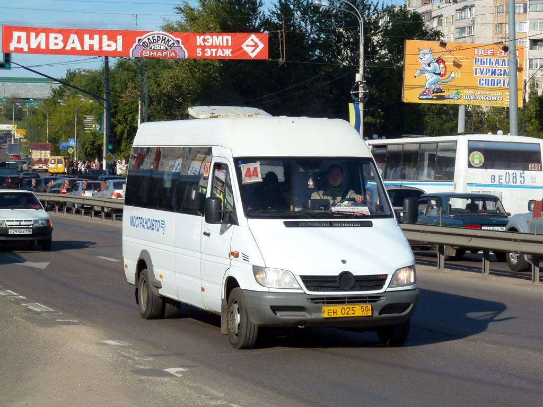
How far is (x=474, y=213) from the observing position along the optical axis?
20281mm

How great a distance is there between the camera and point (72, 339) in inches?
360

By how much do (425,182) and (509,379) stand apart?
2211cm

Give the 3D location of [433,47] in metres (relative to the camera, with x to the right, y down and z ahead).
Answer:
(8.01, -7.70, 42.59)

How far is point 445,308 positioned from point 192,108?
1948cm

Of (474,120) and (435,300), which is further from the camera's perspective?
(474,120)

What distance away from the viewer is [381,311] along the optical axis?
7906 mm

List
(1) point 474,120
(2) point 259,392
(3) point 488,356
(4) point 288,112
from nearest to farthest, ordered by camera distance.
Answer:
1. (2) point 259,392
2. (3) point 488,356
3. (4) point 288,112
4. (1) point 474,120

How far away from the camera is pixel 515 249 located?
50.1 ft

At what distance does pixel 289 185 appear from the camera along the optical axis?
8.58m

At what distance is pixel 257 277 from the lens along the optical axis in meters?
7.84

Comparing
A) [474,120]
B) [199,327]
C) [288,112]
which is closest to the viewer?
[199,327]

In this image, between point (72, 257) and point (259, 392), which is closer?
point (259, 392)

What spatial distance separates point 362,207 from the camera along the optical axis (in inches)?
340

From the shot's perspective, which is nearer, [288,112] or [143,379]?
[143,379]

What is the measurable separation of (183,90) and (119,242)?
35701mm

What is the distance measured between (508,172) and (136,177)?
18.5 metres

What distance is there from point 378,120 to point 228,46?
98.5 feet

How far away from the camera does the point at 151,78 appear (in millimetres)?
62969

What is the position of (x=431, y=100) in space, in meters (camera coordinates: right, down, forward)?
(7.89, -5.09, 42.47)

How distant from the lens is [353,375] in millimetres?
7254

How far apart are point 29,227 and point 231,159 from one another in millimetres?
13092

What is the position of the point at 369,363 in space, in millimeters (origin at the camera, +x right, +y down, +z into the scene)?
(885, 1446, 7789)
